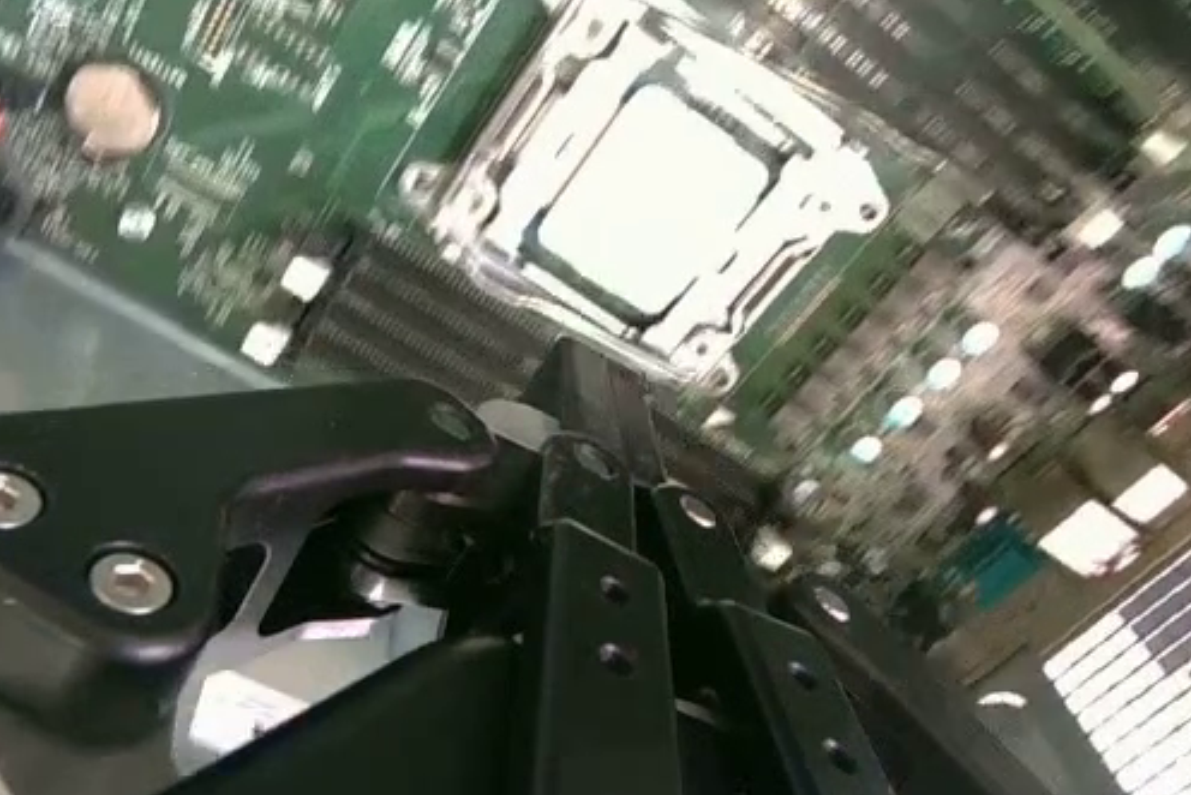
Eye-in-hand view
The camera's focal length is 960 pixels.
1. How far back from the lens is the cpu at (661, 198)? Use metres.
0.225 m
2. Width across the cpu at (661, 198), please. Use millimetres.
41 mm
